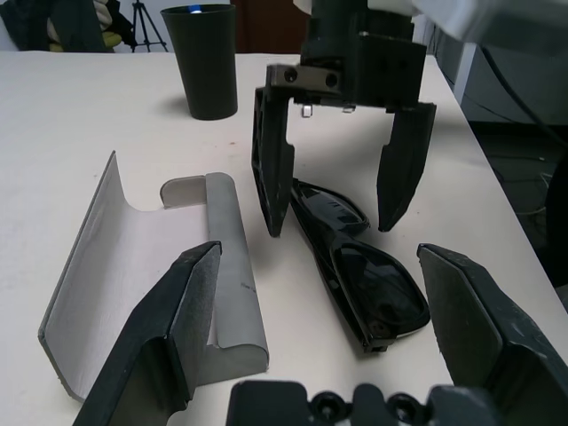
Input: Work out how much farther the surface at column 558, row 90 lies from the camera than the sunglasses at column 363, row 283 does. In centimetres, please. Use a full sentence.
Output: Along the viewing axis, the surface at column 558, row 90 lies beyond the sunglasses at column 363, row 283 by 155.7 centimetres.
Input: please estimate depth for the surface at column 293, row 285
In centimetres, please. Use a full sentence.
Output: The surface at column 293, row 285 lies at roughly 20.6 centimetres from the camera.
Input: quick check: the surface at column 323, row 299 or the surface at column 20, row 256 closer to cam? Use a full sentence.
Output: Weighing the surface at column 323, row 299 against the surface at column 20, row 256 for camera distance, the nearer is the surface at column 323, row 299.
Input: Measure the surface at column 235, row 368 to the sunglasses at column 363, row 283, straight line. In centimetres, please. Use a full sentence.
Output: The direct distance between the surface at column 235, row 368 and the sunglasses at column 363, row 283 works out to 7.6 centimetres.
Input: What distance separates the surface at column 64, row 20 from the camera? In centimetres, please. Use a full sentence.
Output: The distance from the camera to the surface at column 64, row 20 comes out to 138.5 centimetres.
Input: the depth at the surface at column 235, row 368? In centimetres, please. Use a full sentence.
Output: The camera sees the surface at column 235, row 368 at a depth of 15.8 centimetres.
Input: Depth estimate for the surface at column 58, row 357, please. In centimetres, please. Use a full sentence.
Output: The surface at column 58, row 357 lies at roughly 13.4 centimetres from the camera.
